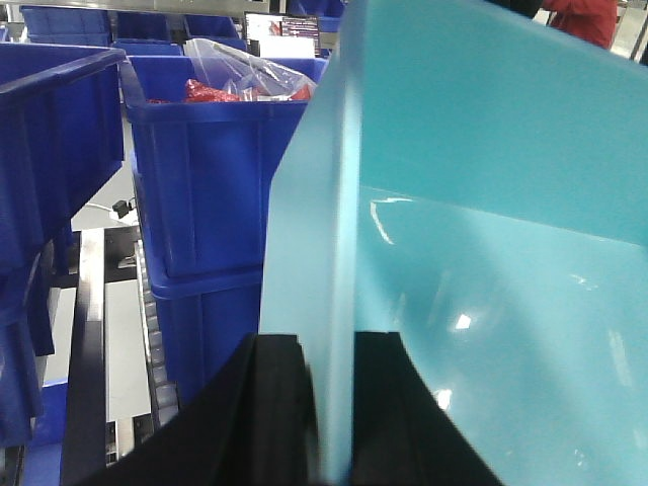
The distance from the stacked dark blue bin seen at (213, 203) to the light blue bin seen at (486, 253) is thirty-two centimetres.
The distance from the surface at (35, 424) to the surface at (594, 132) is sixty-one centimetres.
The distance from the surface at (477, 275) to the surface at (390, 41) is twelve centimetres.
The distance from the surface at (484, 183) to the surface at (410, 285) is seven centimetres.
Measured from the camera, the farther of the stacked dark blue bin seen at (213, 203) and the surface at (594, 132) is the stacked dark blue bin seen at (213, 203).
